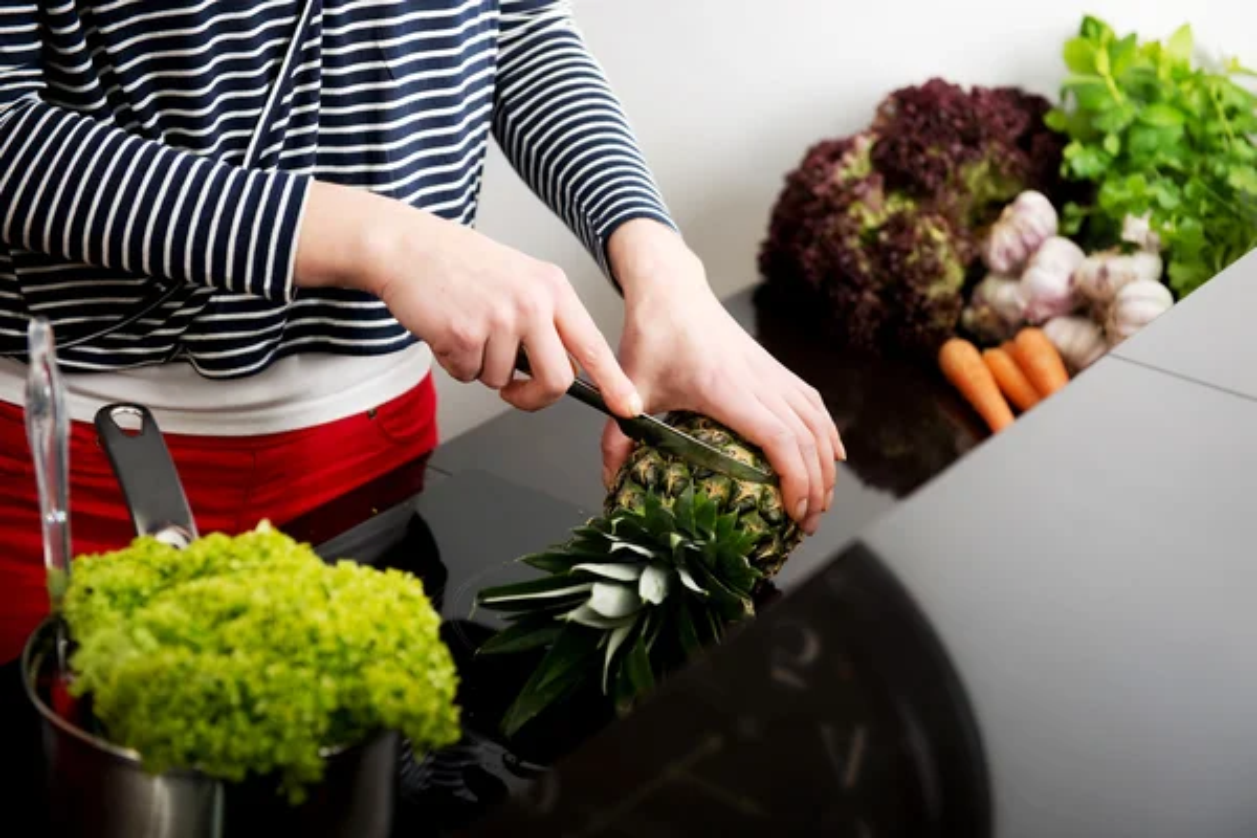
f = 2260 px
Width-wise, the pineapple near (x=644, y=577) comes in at 10 cm.
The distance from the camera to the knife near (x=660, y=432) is 150 cm.
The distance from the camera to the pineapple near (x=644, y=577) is 134 cm.
